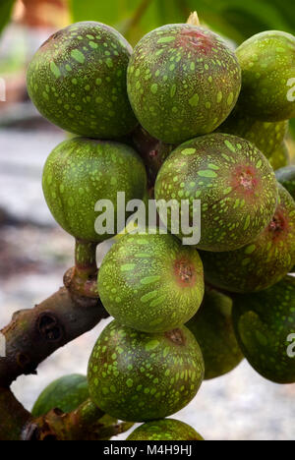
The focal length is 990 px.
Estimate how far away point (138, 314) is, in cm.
31.1
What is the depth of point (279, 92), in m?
0.330
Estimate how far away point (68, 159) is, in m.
0.335
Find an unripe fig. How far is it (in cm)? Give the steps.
Pixel: (220, 189)
Edges: (178, 146), (263, 229)
Span in pixels = √((263 - 178)² + (229 - 146)²) = 119 px
Real span ≈ 3.7 cm
Depth = focal length · real span / span in pixels = 990 · 3.7 / 119 = 30.8 cm
